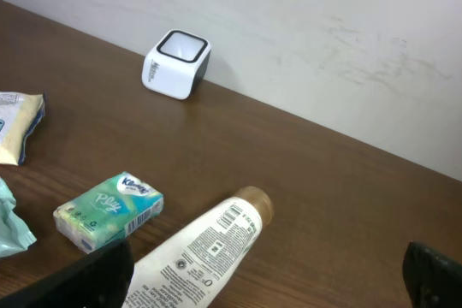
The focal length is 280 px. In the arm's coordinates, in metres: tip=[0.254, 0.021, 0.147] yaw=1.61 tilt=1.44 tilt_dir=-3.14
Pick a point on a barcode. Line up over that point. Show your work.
Barcode: pixel (230, 220)
Going straight down, the gripper lands: below the image
Offset right in the image ≈ 0.000 m
Offset up in the image ≈ 0.119 m
Image right, in the arm's axes = (cos(yaw), sin(yaw)) = (cos(1.61), sin(1.61)) = (-0.039, 0.999)
Image up, in the arm's axes = (-sin(yaw), cos(yaw)) = (-0.999, -0.039)
Move = offset right × image right + offset up × image up = 0.000 × (-0.039, 0.999) + 0.119 × (-0.999, -0.039) = (-0.119, -0.005) m
Target = tip + move = (0.254, 0.021) + (-0.119, -0.005) = (0.135, 0.016) m
Distance to move = √((-0.119)² + (-0.005)²) = 0.119 m
Already lined up (within 0.02 m)? 0.119 ≥ 0.02, so no
